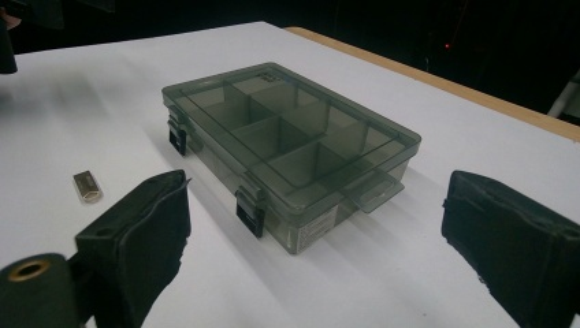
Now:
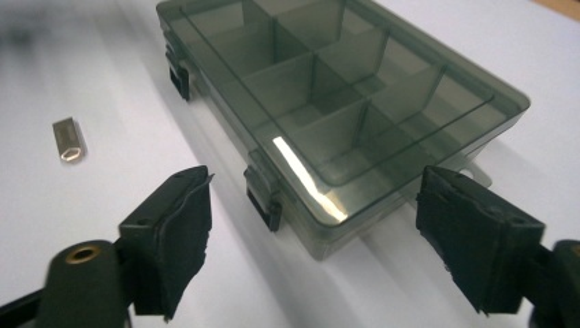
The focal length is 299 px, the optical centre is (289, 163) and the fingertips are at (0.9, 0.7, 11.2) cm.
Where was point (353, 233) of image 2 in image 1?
[317, 229]
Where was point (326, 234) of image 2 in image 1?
[297, 219]
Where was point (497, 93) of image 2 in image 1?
[400, 133]
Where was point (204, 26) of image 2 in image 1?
[199, 101]
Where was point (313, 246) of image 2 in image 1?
[289, 235]
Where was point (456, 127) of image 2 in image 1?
[374, 154]
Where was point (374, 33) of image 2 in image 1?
[319, 103]
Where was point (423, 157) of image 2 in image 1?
[355, 171]
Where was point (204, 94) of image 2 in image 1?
[197, 151]
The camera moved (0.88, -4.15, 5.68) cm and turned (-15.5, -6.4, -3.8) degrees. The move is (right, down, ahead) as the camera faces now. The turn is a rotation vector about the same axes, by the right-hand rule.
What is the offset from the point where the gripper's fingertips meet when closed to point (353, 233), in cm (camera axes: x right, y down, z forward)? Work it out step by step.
Match in image 1: (317, 229)
Lens distortion: small
Without the rotation = (317, 229) rotated by (15.5, 6.4, 3.8) degrees = (349, 150)
Shift in y = 150 - 233 = -83 px
Pixels from centre = 150 - 163 = -13 px
Depth = (focal length * move down - pixels from centre * move ahead) / shift = (299 * (-4.15) - (-13) * 5.68) / (-83) = (-1240.85 - (-73.84)) / (-83) = -1167.01 / (-83) = 14.1 cm
Right of the camera = (x - centre x) * depth / focal length = (353 - 289) * 14.1 / 299 = 3.0 cm
Down from the camera = (y - centre y) * depth / focal length = (233 - 163) * 14.1 / 299 = 3.3 cm
From the fingertips = (right, down, depth) - fingertips = (3.0, 3.3, 14.1) - (0.9, 0.7, 11.2) = (2.1, 2.6, 2.9) cm
Between the fingers? no
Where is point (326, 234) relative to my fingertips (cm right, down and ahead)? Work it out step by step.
Match in image 1: (297, 219)
Lens distortion: small
Without the rotation = (297, 219) rotated by (15.5, 6.4, 3.8) degrees = (329, 139)
Shift in y = 139 - 234 = -95 px
Pixels from centre = 139 - 163 = -24 px
Depth = (focal length * move down - pixels from centre * move ahead) / shift = (299 * (-4.15) - (-24) * 5.68) / (-95) = (-1240.85 - (-136.32)) / (-95) = -1104.53 / (-95) = 11.6 cm
Right of the camera = (x - centre x) * depth / focal length = (326 - 289) * 11.6 / 299 = 1.4 cm
Down from the camera = (y - centre y) * depth / focal length = (234 - 163) * 11.6 / 299 = 2.8 cm
From the fingertips = (right, down, depth) - fingertips = (1.4, 2.8, 11.6) - (0.9, 0.7, 11.2) = (0.5, 2.1, 0.4) cm
Between the fingers? no
